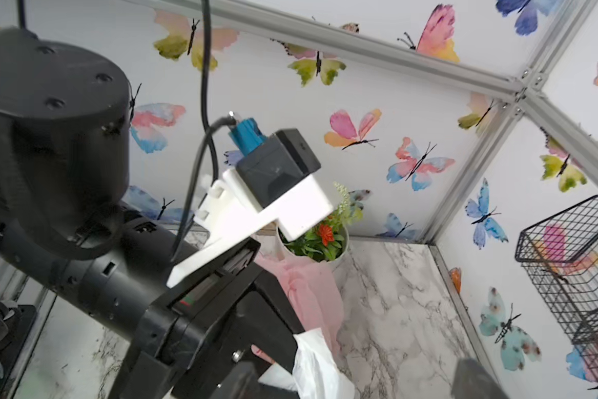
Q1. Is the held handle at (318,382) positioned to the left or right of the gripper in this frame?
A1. Left, no doubt.

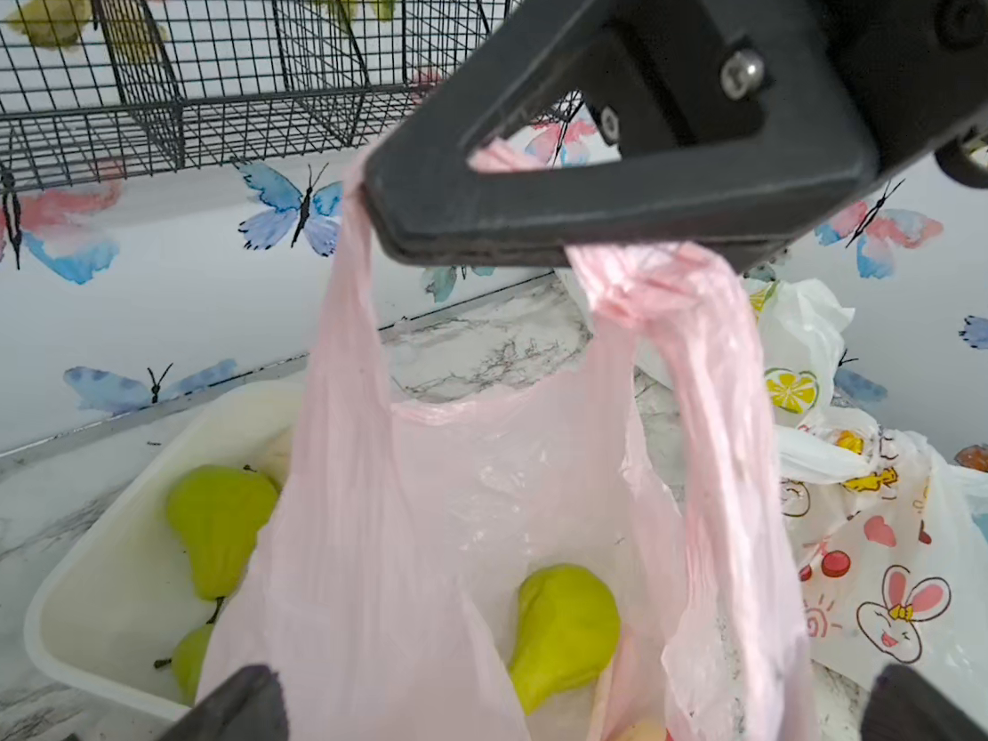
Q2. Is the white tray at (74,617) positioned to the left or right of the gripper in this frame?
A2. Left, no doubt.

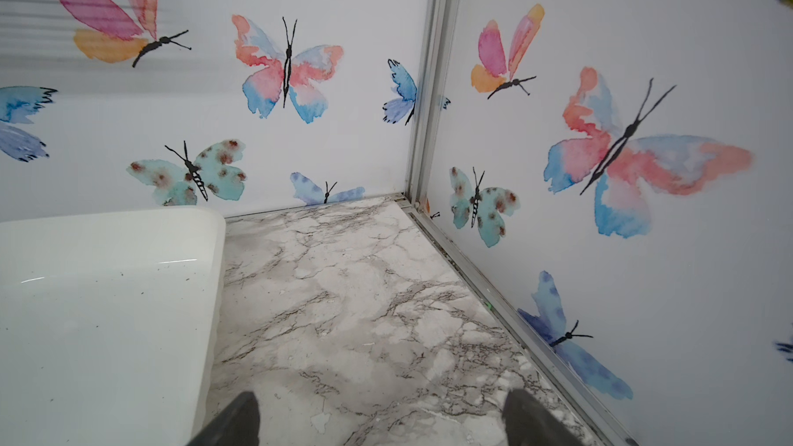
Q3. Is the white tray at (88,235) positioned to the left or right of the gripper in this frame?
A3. Left, no doubt.

